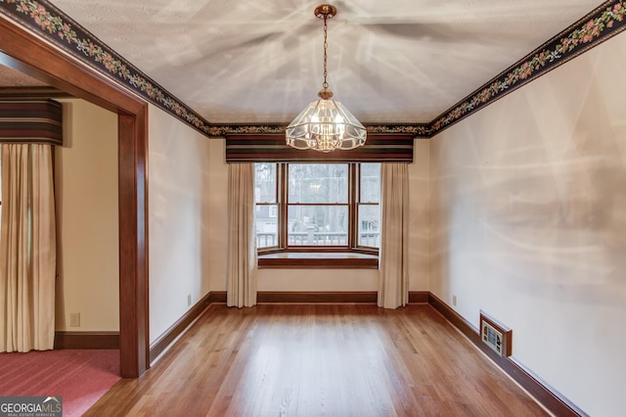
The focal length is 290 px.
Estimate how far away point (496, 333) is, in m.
2.548
